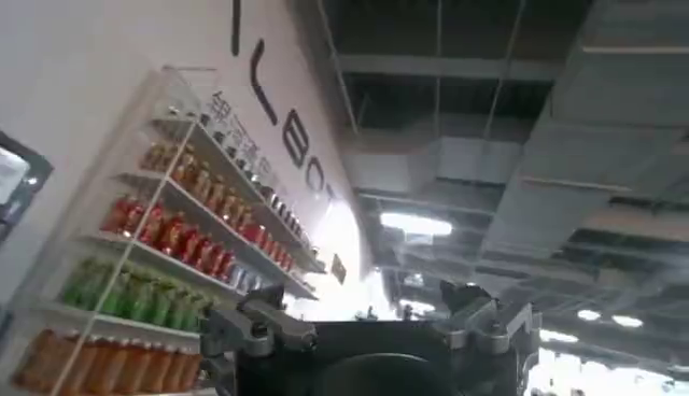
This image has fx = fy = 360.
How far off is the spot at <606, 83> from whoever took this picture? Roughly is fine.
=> 251cm.
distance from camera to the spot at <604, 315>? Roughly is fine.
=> 643cm.
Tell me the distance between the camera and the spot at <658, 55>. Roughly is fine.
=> 220cm.
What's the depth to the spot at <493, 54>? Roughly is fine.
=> 336cm.
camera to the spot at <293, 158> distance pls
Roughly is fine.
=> 376cm.
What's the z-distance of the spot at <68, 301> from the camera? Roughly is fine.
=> 144cm.
